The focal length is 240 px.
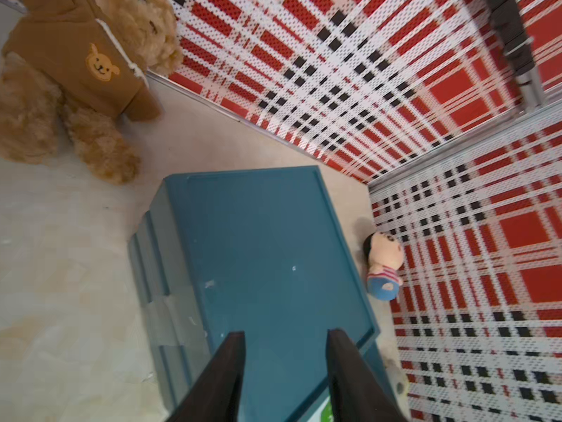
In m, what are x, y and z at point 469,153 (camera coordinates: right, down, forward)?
(0.538, -0.154, 0.670)

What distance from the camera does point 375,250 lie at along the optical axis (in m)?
0.658

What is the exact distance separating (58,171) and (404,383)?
761 mm

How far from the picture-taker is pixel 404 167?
0.797m

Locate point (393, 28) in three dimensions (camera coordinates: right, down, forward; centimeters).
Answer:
(20.5, -31.1, 42.7)

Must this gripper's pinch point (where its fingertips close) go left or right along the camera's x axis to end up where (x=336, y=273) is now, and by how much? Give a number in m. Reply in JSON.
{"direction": "right", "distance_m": 0.061}

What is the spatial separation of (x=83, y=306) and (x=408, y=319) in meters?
0.790

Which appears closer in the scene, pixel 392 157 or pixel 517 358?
pixel 517 358

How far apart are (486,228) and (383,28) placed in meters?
0.530

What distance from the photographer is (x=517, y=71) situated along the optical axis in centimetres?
45.5

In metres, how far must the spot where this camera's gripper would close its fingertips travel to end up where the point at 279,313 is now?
0.109

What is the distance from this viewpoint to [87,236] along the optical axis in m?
0.314

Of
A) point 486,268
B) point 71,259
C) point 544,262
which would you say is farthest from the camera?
point 486,268

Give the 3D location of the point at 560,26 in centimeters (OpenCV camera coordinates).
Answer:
(50.5, -31.2, 42.1)

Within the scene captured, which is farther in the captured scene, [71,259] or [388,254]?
[388,254]

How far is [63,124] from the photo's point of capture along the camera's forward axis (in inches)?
13.29

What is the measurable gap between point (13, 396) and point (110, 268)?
0.137 m

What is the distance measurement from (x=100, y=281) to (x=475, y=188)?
2.797ft

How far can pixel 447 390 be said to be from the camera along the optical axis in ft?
2.017

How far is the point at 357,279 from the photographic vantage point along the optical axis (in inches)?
10.97

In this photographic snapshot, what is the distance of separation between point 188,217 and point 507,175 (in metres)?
0.774

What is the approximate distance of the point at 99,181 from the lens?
34.4cm

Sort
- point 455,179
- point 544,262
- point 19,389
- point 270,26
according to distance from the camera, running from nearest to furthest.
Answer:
point 19,389, point 270,26, point 544,262, point 455,179

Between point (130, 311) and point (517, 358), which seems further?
point (517, 358)

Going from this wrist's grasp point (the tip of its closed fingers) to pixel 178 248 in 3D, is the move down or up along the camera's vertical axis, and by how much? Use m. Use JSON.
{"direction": "up", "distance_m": 0.024}

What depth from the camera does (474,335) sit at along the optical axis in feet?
1.943

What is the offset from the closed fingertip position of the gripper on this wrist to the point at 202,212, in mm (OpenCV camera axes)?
(-62, -49, 91)
